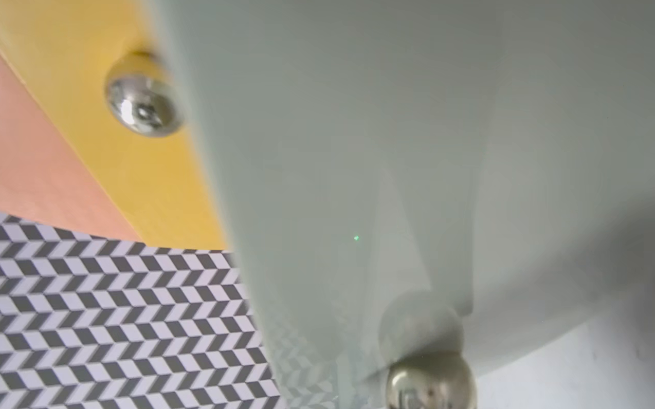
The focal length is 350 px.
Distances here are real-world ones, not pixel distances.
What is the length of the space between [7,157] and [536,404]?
21.5 centimetres

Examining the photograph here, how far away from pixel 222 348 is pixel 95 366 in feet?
0.56

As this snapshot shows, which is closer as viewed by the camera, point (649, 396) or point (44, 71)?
point (649, 396)

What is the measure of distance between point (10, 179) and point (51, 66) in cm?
6.7

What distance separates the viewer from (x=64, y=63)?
0.389 feet

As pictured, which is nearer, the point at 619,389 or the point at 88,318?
the point at 619,389

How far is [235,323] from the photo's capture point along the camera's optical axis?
0.58m

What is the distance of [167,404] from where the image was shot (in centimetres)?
54.9

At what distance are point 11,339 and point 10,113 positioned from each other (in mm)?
555

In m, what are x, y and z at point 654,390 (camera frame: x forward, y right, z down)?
(0.072, 0.080, 0.042)

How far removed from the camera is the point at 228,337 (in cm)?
57.6

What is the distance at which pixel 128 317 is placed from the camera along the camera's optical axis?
56.2cm

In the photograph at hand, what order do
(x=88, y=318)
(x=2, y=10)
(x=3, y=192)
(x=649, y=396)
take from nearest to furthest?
(x=649, y=396) → (x=2, y=10) → (x=3, y=192) → (x=88, y=318)

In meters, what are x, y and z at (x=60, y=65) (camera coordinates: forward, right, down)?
(0.120, -0.079, -0.039)

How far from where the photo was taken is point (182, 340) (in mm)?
567

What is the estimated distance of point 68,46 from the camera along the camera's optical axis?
0.11 metres

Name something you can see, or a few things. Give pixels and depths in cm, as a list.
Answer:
- round metal knob [431,398]: 7.4 cm

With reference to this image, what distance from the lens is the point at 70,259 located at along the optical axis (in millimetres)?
564
